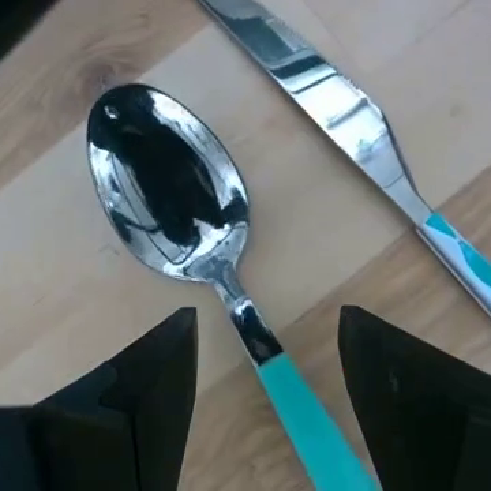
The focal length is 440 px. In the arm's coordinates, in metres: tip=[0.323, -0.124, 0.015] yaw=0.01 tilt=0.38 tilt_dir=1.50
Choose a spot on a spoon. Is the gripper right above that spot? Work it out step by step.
Spoon: pixel (167, 177)
Where the gripper would land: (264, 317)
Error right in the picture: about -0.028 m
Error up in the picture: about 0.038 m
Picture right, in the arm's axes = (cos(yaw), sin(yaw)) = (cos(0.01), sin(0.01)) = (1.000, 0.010)
Picture up, in the arm's axes = (-sin(yaw), cos(yaw)) = (-0.010, 1.000)
Move = error right * picture right + error up * picture up = -0.028 * (1.000, 0.010) + 0.038 * (-0.010, 1.000) = (-0.028, 0.038) m
Goal = tip + move = (0.323, -0.124) + (-0.028, 0.038) = (0.295, -0.086) m
Length of the move = sqrt((-0.028)^2 + 0.038^2) = 0.047 m
Lined up (within 0.02 m)? 0.047 >= 0.02, so no
